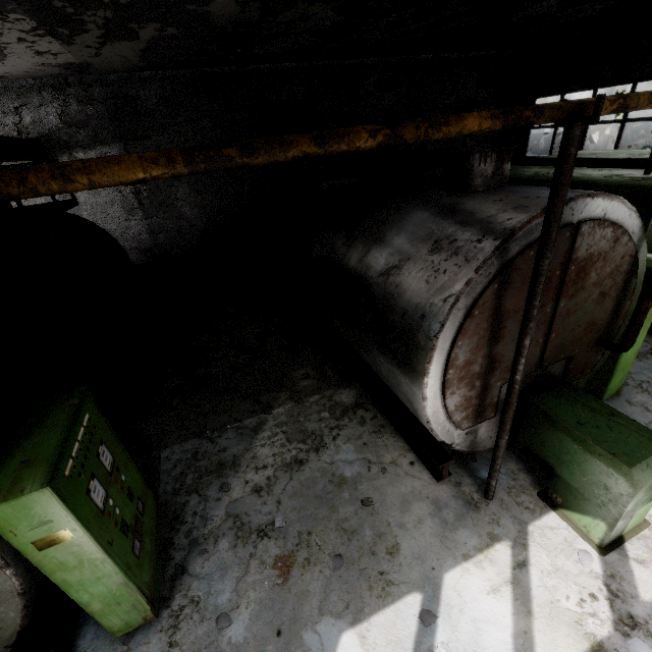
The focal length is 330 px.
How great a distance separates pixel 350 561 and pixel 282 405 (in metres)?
3.06

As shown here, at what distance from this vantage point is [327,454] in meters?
5.40

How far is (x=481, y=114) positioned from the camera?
81.8 inches

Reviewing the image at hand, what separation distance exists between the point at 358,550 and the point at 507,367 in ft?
9.78

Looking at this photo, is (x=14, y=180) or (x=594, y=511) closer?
(x=14, y=180)

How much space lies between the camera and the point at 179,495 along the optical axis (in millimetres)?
5055

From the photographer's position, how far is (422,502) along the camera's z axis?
4.55m

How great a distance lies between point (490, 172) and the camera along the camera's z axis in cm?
407

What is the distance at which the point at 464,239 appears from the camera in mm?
3543

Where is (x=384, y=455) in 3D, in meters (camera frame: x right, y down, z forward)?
(0.95, 2.10, 5.27)

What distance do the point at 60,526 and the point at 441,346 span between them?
3.85m

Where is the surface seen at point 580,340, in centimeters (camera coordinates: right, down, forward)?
(348, 20, 446)

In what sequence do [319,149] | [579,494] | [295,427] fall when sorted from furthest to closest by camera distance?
[295,427]
[579,494]
[319,149]

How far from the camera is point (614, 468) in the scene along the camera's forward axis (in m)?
3.42

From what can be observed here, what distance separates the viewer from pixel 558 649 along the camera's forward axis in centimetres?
317

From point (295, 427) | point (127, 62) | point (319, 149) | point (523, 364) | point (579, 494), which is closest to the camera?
point (319, 149)

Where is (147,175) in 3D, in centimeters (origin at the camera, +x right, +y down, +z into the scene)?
(-86, -72, 157)

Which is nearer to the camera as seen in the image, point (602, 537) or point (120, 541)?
point (120, 541)

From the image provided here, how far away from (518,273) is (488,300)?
1.35 ft

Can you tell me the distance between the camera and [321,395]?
6.65 m

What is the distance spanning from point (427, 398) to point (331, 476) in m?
2.22

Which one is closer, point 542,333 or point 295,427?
point 542,333

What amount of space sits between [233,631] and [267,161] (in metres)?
4.64
